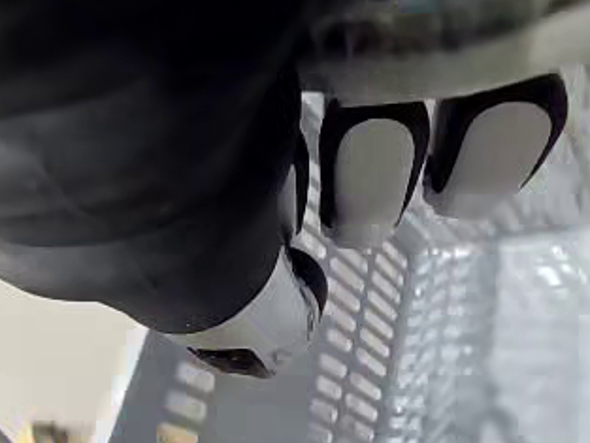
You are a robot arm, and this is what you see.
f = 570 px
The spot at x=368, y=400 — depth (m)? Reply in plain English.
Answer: The distance from the camera to the spot at x=368, y=400 is 0.321 m.
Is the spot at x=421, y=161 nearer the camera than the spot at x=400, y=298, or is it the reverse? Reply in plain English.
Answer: Out of the spot at x=421, y=161 and the spot at x=400, y=298, closest to the camera is the spot at x=421, y=161.
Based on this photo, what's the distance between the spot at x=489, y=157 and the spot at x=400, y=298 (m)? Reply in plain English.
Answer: Straight-line distance, the spot at x=489, y=157 to the spot at x=400, y=298: 0.262 m.
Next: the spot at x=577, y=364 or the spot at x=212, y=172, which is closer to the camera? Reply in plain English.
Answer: Of the spot at x=577, y=364 and the spot at x=212, y=172, the shallower in depth is the spot at x=212, y=172.
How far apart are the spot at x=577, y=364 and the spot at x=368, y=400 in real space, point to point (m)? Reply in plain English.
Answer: The distance from the spot at x=577, y=364 to the spot at x=368, y=400 is 0.109 m.
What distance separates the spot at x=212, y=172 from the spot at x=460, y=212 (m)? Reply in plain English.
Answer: The Euclidean distance from the spot at x=212, y=172 to the spot at x=460, y=212 measures 0.064 m.
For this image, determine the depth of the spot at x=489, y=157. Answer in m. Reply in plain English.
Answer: The distance from the camera to the spot at x=489, y=157 is 0.103 m.
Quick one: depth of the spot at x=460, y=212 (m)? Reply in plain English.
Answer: The camera depth at the spot at x=460, y=212 is 0.115 m.
